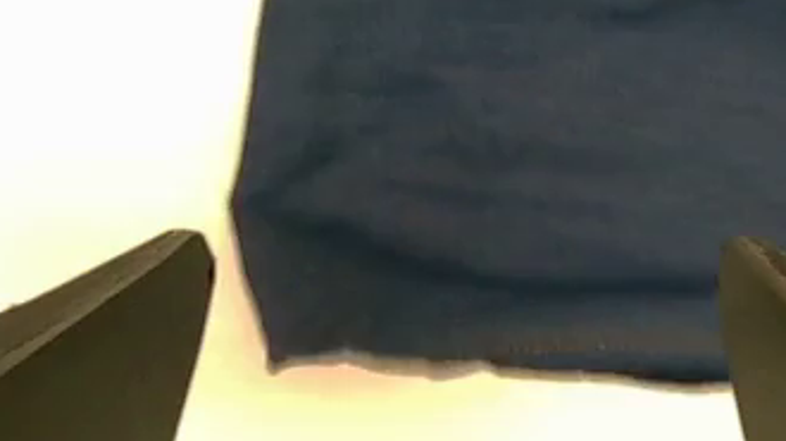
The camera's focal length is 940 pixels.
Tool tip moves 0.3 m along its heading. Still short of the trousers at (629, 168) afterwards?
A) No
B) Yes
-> A
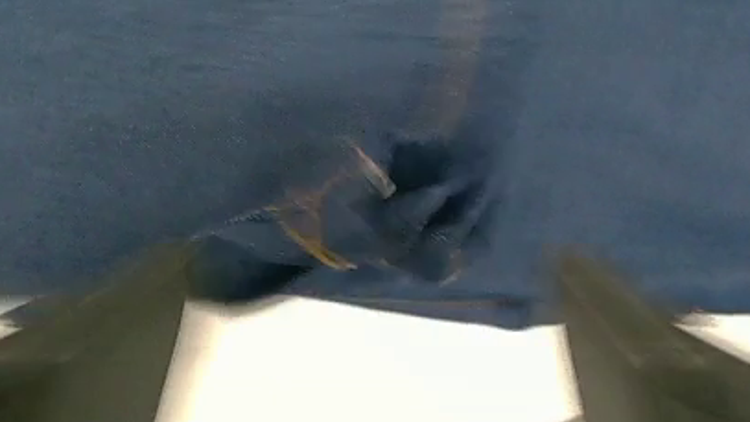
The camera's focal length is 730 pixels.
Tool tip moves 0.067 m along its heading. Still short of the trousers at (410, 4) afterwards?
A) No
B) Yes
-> B
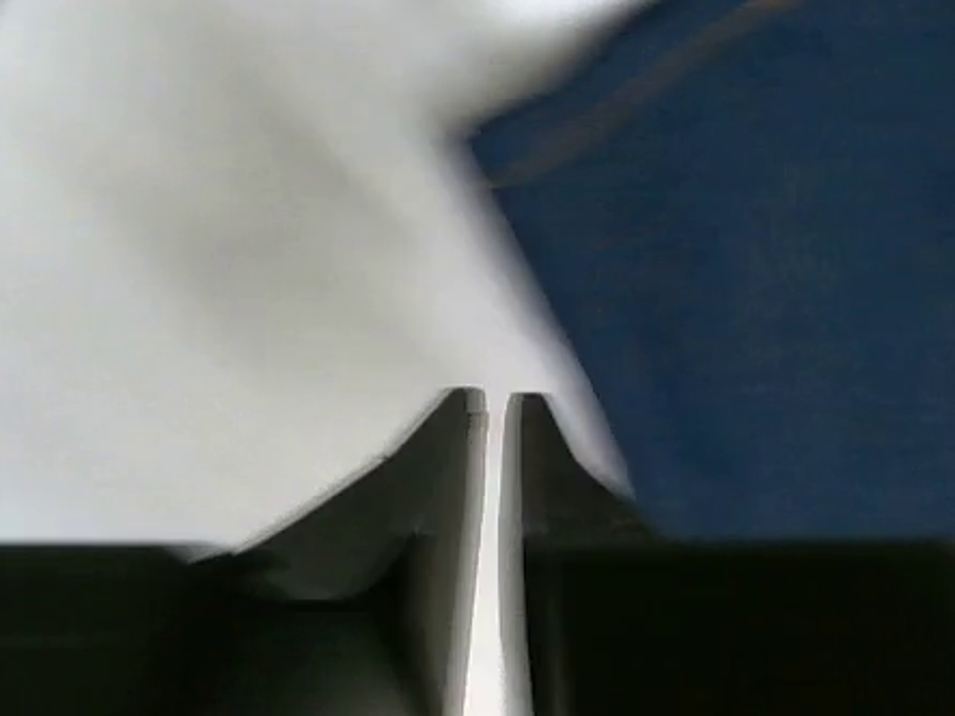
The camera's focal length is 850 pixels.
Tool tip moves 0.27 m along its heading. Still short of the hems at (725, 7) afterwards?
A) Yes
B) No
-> B
